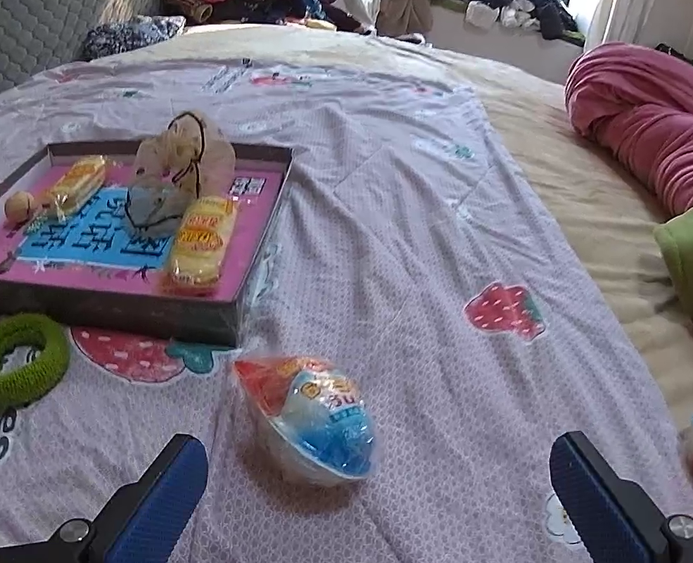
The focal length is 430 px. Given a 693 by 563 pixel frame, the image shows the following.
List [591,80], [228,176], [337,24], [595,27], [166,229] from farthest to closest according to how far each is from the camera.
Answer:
[595,27]
[337,24]
[591,80]
[228,176]
[166,229]

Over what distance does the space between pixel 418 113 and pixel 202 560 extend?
2.067 feet

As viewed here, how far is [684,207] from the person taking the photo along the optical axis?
0.45m

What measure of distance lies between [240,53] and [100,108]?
538 mm

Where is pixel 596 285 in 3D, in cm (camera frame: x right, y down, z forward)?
(23.6, 0.0, 36.0)

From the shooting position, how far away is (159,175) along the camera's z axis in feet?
1.08

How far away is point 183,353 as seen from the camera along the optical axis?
0.25 meters

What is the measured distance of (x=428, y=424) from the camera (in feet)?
0.71

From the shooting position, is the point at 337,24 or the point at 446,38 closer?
the point at 337,24

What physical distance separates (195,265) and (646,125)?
70.2 cm

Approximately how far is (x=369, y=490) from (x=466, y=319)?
14.4 centimetres

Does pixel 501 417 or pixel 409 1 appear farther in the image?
pixel 409 1

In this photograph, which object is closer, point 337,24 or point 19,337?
point 19,337

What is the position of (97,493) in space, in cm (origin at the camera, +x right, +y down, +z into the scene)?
(-12.0, 9.6, 16.1)

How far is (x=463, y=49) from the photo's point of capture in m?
2.39

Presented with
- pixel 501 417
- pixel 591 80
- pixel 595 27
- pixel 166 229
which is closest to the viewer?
pixel 501 417

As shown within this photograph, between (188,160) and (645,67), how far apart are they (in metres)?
0.76

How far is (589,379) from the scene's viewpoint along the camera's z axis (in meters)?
0.25

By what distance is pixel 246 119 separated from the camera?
520 millimetres

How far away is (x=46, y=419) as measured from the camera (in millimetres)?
189

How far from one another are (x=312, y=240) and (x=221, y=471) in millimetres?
204

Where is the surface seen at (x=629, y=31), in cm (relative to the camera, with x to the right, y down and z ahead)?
(178.1, -169.4, 202.2)

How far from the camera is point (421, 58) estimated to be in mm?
1162
